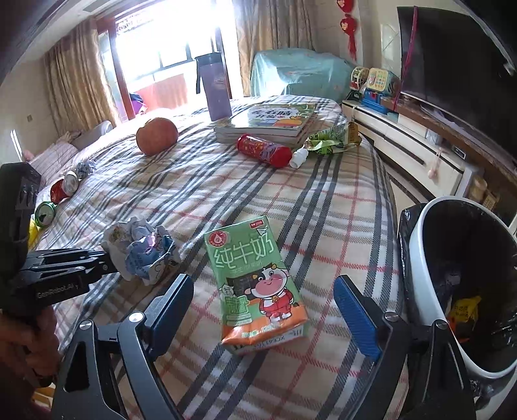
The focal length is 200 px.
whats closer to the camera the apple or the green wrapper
the green wrapper

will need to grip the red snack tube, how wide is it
0.030 metres

